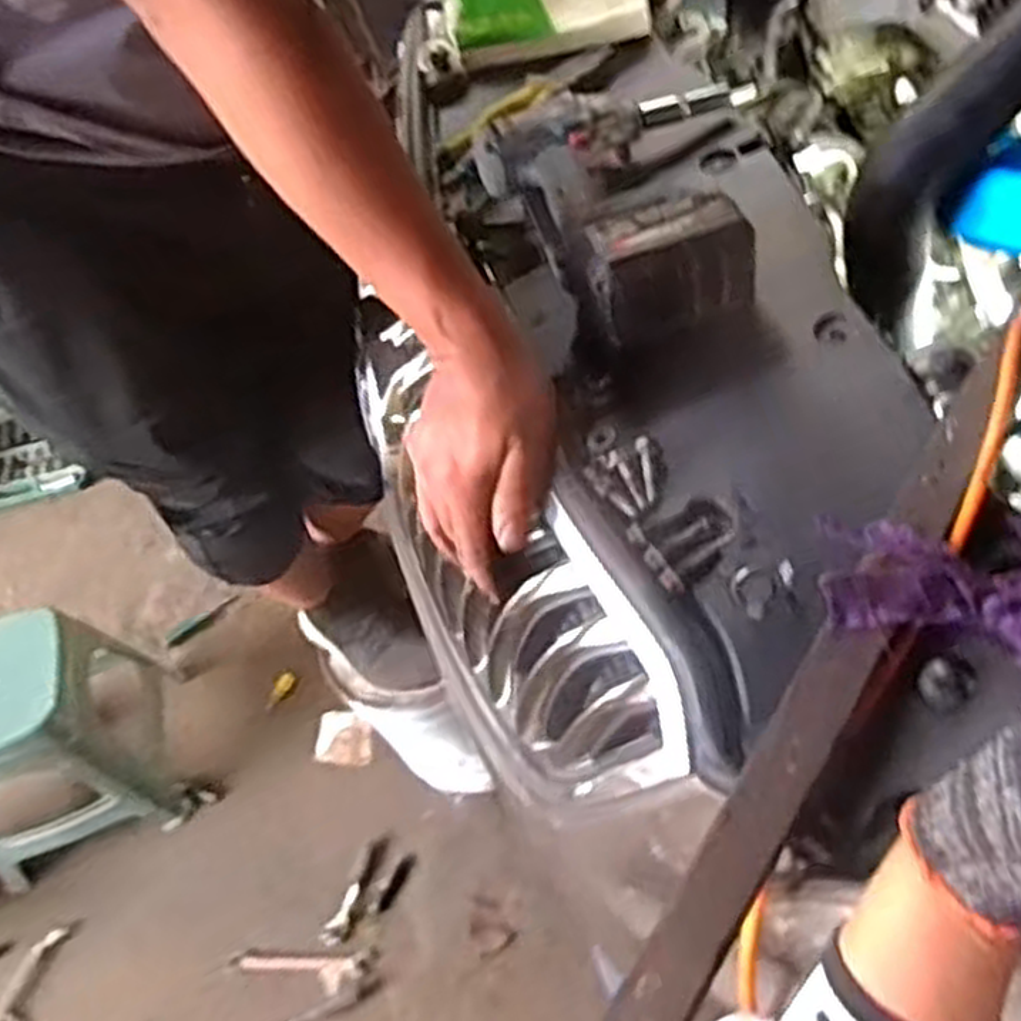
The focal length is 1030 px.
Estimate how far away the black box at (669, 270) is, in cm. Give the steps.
Edges: (590, 285), (755, 253)
Actual size ≈ 11.0 cm
Apparent size = √((755 - 590)² + (285 - 253)²) = 168 px
Distance = focal length · actual size / apparent size = 1030 · 11.0 / 168 = 67.4 cm
